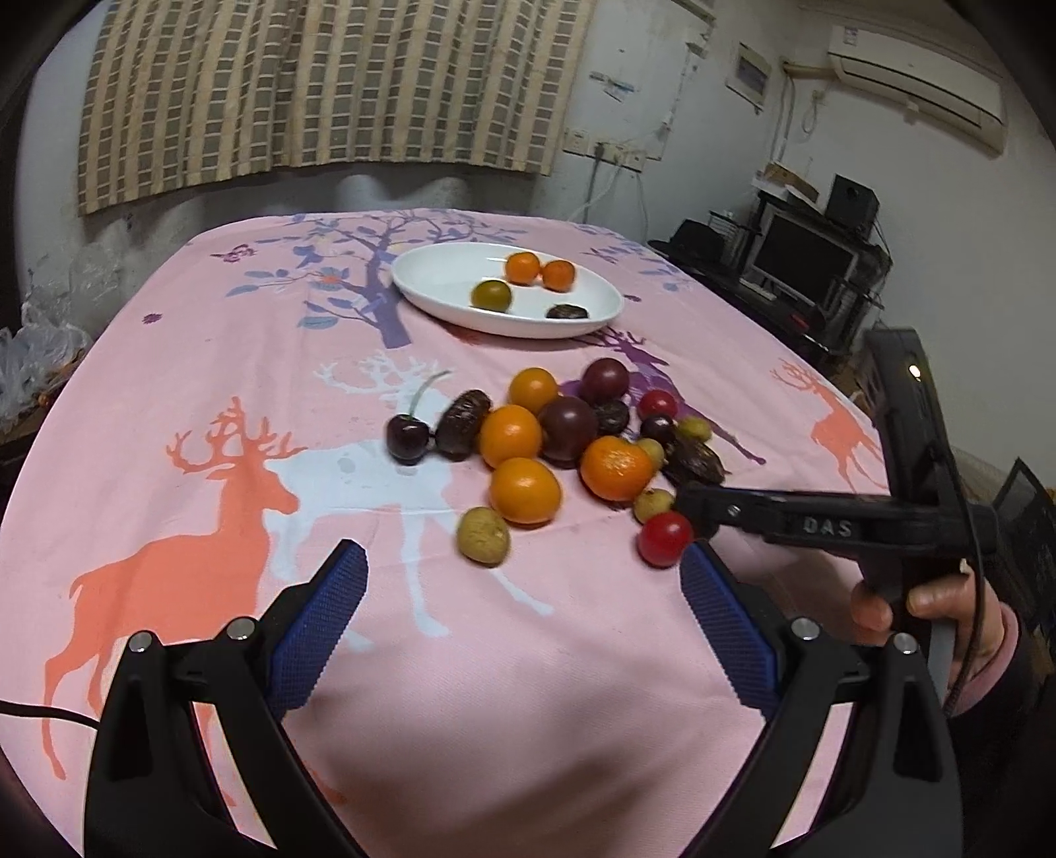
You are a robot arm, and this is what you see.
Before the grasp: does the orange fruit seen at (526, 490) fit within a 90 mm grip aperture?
Yep.
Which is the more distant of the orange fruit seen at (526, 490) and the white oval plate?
The white oval plate.
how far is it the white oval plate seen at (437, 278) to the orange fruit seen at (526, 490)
332 mm.
